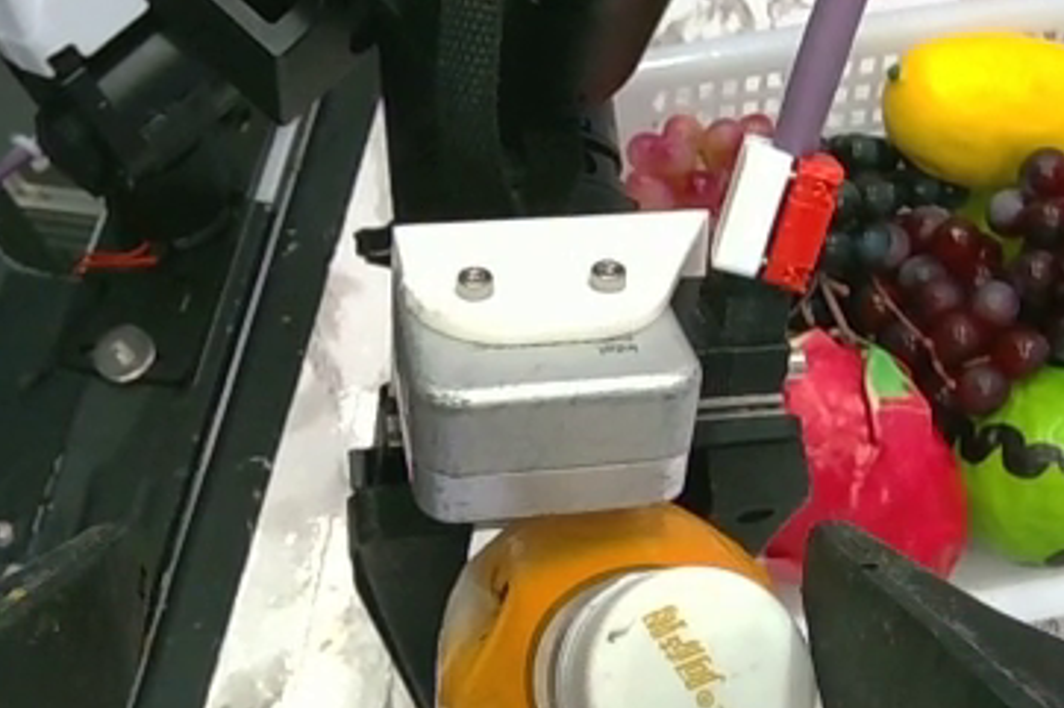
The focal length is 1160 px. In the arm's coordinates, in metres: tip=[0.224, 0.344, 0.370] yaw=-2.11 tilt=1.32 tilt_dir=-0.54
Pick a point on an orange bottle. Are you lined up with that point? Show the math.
Orange bottle: pixel (621, 659)
Where the gripper would land, going straight down: (479, 614)
Offset right in the picture ≈ 0.019 m
Offset up in the picture ≈ -0.014 m
Picture right, in the arm's axes = (cos(yaw), sin(yaw)) = (cos(-2.11), sin(-2.11)) = (-0.513, -0.858)
Picture up, in the arm's axes = (-sin(yaw), cos(yaw)) = (0.858, -0.513)
Move = offset right × picture right + offset up × picture up = 0.019 × (-0.513, -0.858) + (-0.014) × (0.858, -0.513) = (-0.022, -0.009) m
New position = tip + move = (0.224, 0.344) + (-0.022, -0.009) = (0.202, 0.335) m
Distance to move = √((-0.022)² + (-0.009)²) = 0.024 m
Lined up (within 0.02 m)? 0.024 ≥ 0.02, so no
